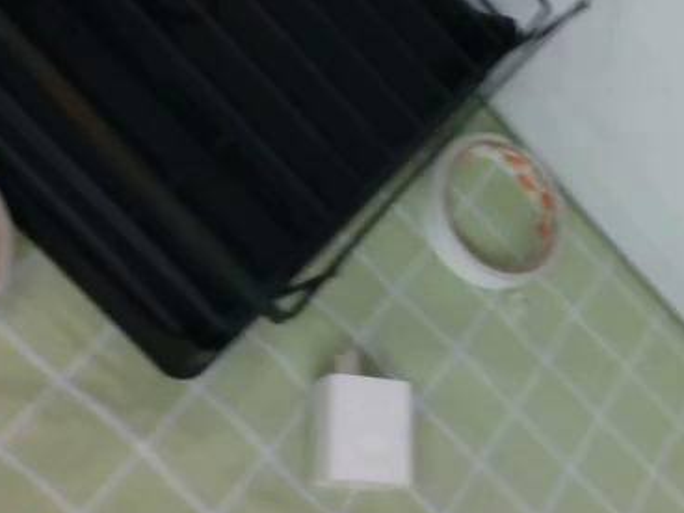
If the robot picked up the rack at (166, 4), which horizontal direction would it need to carry it to reach the white cube at (361, 413)? right
Can you confirm whether the white cube at (361, 413) is narrower than 0.8 in? (Y/N) N
